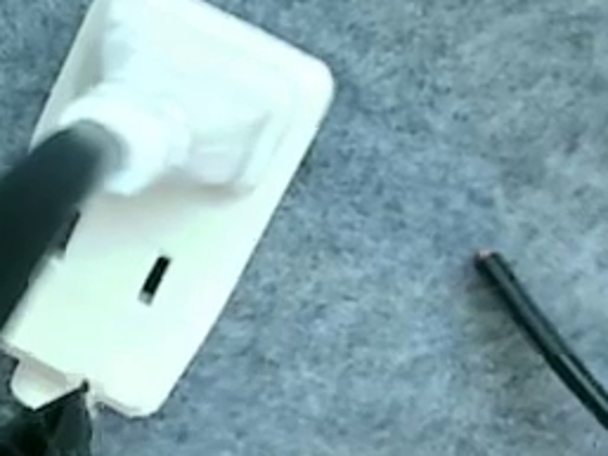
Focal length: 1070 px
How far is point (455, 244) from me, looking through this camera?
Close to 152 mm.
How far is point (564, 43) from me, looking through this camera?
Close to 149 mm.
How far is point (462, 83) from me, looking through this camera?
Close to 149 mm.
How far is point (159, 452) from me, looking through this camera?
Close to 153 mm.
